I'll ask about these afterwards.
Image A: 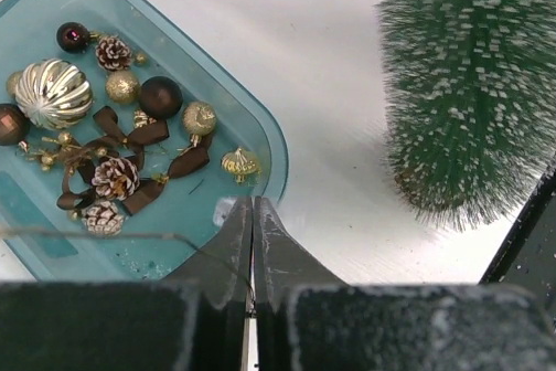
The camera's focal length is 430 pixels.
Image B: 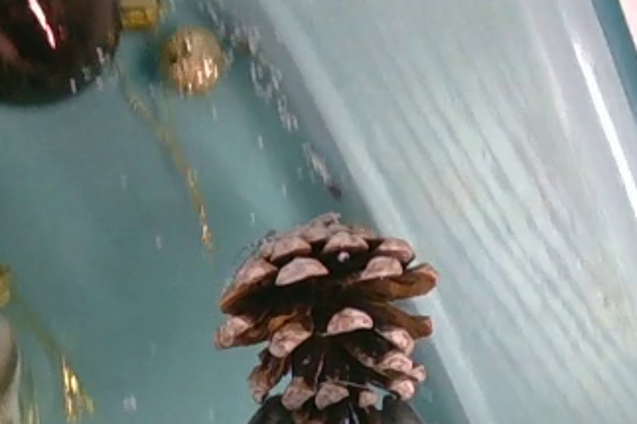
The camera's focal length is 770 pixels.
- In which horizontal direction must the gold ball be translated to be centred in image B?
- right
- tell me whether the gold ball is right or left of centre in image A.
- left
